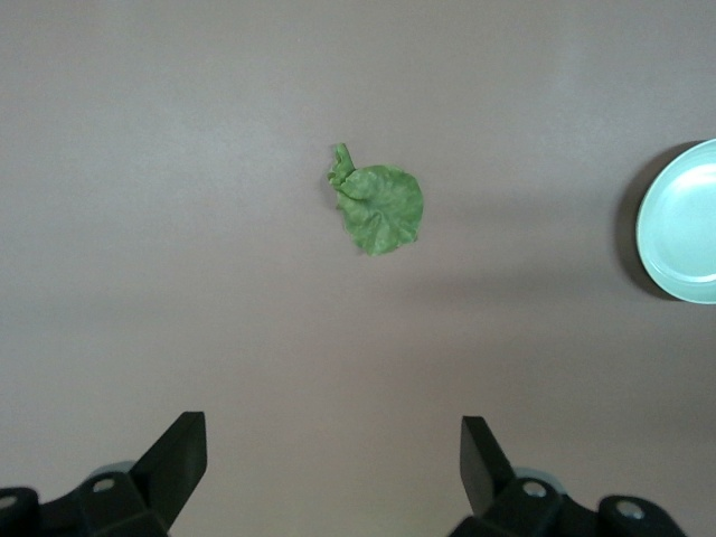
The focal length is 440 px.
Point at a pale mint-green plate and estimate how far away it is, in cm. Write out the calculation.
Location: (677, 213)
Endpoints: (676, 158), (676, 297)
Size in the image = 297 - 158 = 139 px
Actual size ≈ 16.8 cm
Depth = focal length × actual size / size in the image = 440 × 16.8 / 139 = 53.2 cm
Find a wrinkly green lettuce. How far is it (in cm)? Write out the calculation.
Location: (378, 196)
Endpoints: (338, 208), (414, 178)
Size in the image = √((414 - 338)² + (208 - 178)²) = 82 px
Actual size ≈ 9.8 cm
Depth = focal length × actual size / size in the image = 440 × 9.8 / 82 = 52.6 cm
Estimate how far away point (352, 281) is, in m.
0.553
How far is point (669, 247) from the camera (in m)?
0.533
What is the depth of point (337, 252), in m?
0.545
